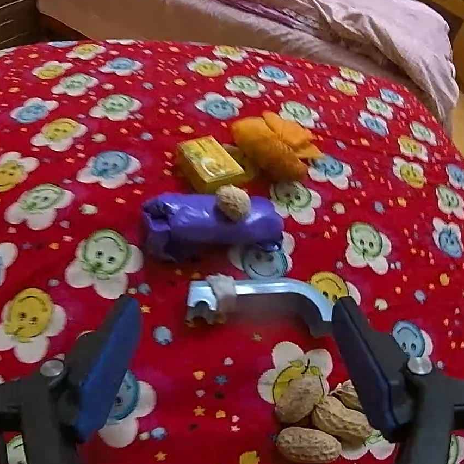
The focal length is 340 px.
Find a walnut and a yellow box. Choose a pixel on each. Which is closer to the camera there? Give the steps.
Walnut: at (232, 200), depth ≈ 16.3 cm
Yellow box: at (210, 165), depth ≈ 19.7 cm
Comparison: 16.3 < 19.7
Closer to the camera: walnut
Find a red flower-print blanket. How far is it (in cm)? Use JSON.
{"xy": [26, 191], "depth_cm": 17.7}
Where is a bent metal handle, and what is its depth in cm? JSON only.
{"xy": [272, 289], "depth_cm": 15.4}
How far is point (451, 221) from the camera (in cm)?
24.4
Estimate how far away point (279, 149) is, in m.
0.212
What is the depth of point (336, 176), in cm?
24.5
